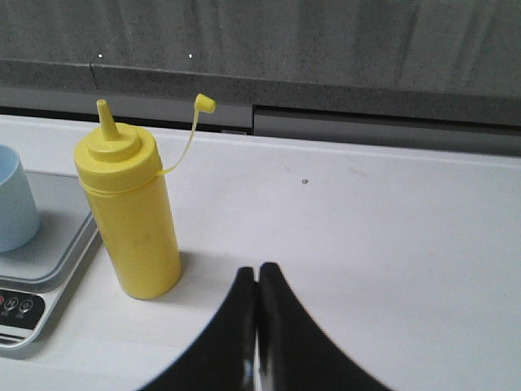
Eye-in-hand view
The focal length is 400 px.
- In pixel coordinates, is x of the bottle located at (x=116, y=159) minus x of the cup negative or positive? Answer in JSON.
- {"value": "positive"}
- To get the cup sliding toward the bottle located at (x=116, y=159), which side of it do I hit, left or right, camera view? Answer in JSON.
- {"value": "left"}
